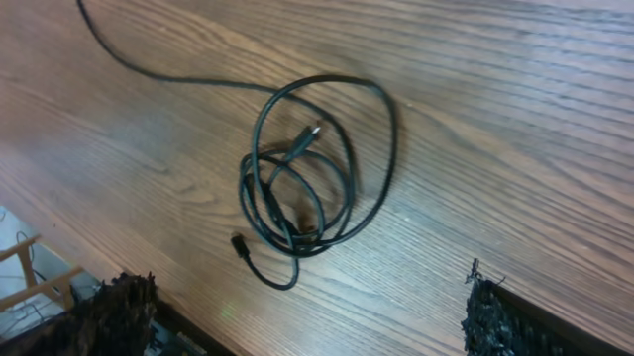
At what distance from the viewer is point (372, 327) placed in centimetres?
29.8

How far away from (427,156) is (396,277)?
108 mm

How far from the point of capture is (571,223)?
0.668ft

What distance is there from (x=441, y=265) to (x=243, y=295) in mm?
220

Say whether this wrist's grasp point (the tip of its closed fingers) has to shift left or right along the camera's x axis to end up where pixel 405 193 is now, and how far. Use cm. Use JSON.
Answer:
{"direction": "right", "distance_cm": 7.0}

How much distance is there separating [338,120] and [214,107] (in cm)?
12.1

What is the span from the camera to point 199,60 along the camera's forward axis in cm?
28.6

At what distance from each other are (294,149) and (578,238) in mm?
197

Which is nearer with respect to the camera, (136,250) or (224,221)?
(224,221)

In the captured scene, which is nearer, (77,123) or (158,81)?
(158,81)

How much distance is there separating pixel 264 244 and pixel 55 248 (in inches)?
16.82

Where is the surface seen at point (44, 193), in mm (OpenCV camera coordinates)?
(-409, 26, 481)

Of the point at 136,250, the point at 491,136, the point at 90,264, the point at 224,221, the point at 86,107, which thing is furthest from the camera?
the point at 90,264

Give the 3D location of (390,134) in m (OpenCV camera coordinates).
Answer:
(0.056, -0.030, 0.235)

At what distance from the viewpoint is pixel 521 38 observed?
7.28 inches

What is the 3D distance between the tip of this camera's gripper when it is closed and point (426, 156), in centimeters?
16.4

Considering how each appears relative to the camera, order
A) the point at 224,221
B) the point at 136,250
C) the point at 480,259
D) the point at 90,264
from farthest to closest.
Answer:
1. the point at 90,264
2. the point at 136,250
3. the point at 224,221
4. the point at 480,259

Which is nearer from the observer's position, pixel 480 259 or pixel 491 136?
pixel 491 136

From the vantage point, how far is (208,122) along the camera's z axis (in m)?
0.30

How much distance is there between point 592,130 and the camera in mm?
184

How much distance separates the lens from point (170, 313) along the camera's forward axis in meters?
0.44

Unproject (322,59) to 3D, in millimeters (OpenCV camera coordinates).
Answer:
(6, -87, 239)

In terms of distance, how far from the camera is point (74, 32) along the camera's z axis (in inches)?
13.48

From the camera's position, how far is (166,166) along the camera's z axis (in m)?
0.35

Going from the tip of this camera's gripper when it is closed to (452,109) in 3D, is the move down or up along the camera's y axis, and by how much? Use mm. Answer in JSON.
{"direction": "up", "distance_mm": 79}

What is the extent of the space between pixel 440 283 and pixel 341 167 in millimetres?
121

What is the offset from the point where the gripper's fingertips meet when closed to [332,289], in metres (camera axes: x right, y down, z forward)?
(0.017, 0.072, 0.209)
